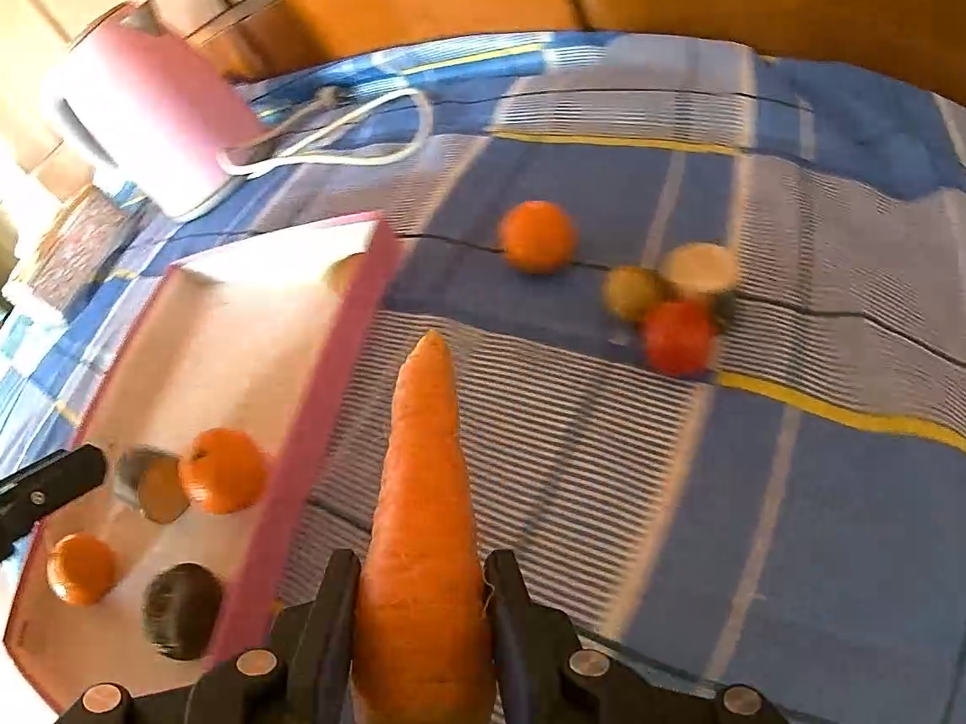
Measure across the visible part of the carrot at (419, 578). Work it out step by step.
Real size ≈ 2.6 cm
Edges: (360, 581), (483, 575)
Size in pixels = √((483 - 360)² + (581 - 575)²) = 123 px
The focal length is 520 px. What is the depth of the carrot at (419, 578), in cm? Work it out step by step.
Depth = focal length × real size / size in pixels = 520 × 2.6 / 123 = 11.0 cm
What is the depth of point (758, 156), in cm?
21.4
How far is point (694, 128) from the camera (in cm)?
24.2
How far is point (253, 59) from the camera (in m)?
0.497
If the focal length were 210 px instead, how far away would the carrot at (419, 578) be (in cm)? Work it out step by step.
Depth = focal length × real size / size in pixels = 210 × 2.6 / 123 = 4.4 cm
